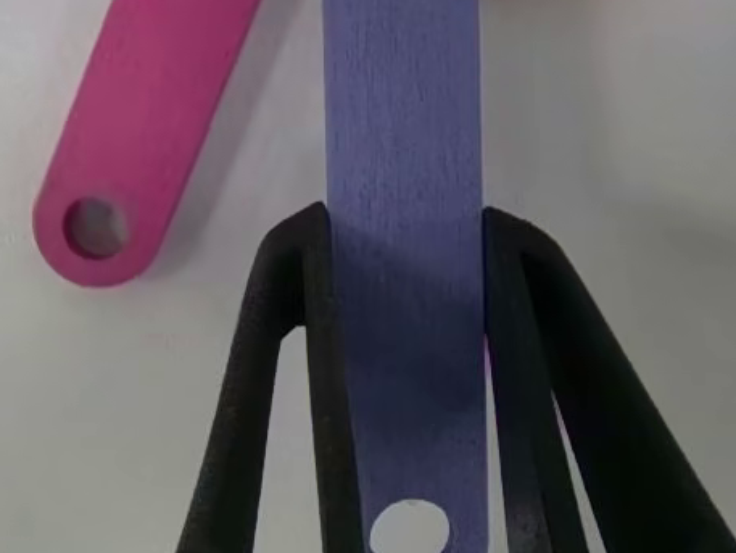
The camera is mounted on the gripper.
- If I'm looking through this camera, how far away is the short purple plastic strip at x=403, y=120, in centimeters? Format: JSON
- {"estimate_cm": 11.7}
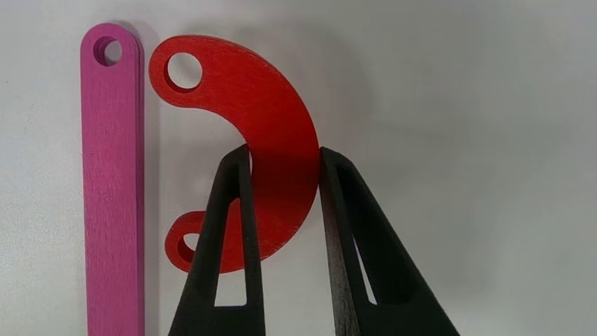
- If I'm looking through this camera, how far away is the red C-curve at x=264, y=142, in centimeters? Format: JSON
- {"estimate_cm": 12.4}
